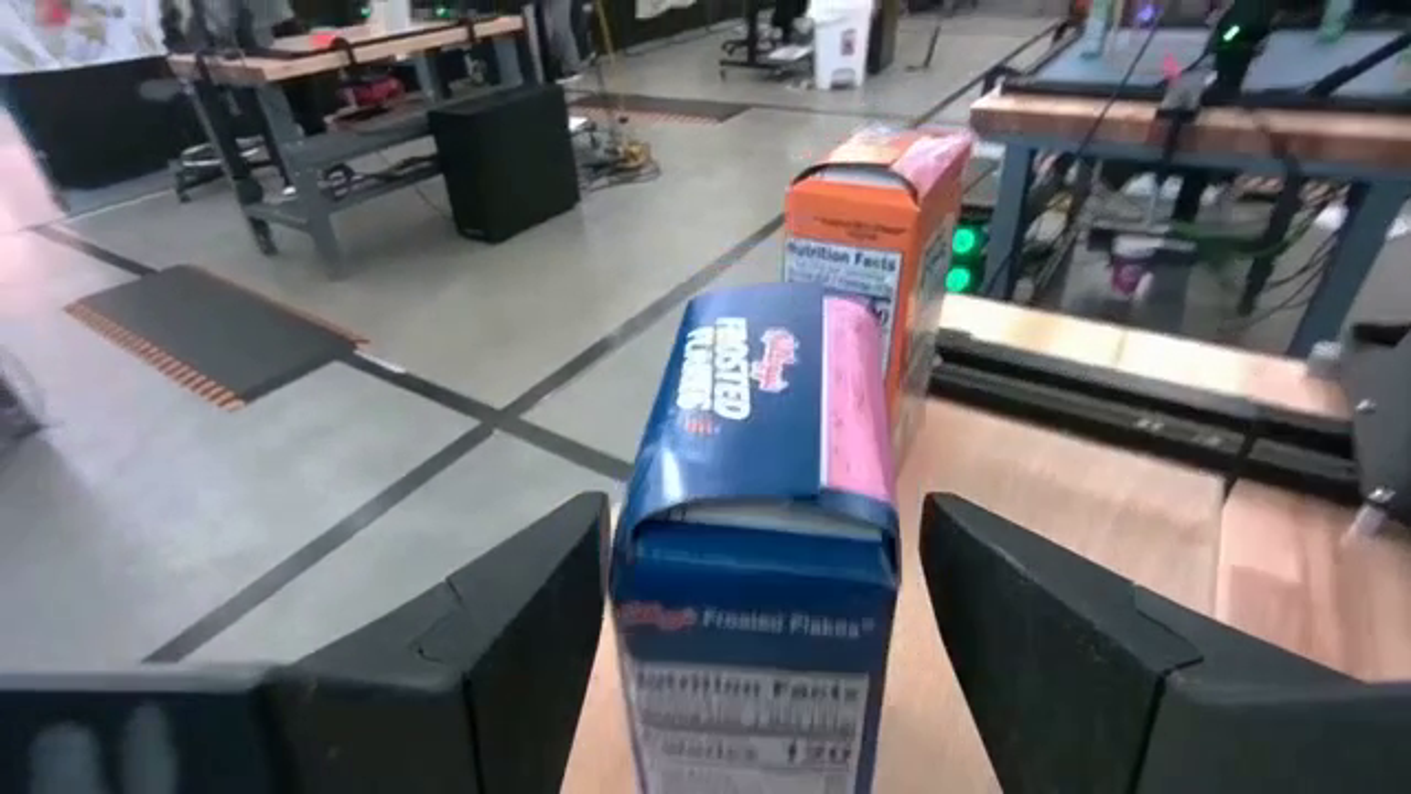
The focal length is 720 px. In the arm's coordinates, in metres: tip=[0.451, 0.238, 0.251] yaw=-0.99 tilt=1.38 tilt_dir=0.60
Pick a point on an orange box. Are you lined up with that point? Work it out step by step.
Orange box: pixel (874, 199)
Spot straight below the gripper: (776, 527)
Offset right in the picture ≈ 0.035 m
Offset up in the picture ≈ 0.116 m
Picture right, in the arm's axes = (cos(yaw), sin(yaw)) = (cos(-0.99), sin(-0.99)) = (0.549, -0.836)
Picture up, in the arm's axes = (-sin(yaw), cos(yaw)) = (0.836, 0.549)
Move = offset right · picture right + offset up · picture up = 0.035 · (0.549, -0.836) + 0.116 · (0.836, 0.549) = (0.116, 0.034) m
Target = tip + move = (0.451, 0.238) + (0.116, 0.034) = (0.567, 0.272) m
Distance to move = √(0.116² + 0.034²) = 0.121 m
Lined up (within 0.02 m)? 0.121 ≥ 0.02, so no
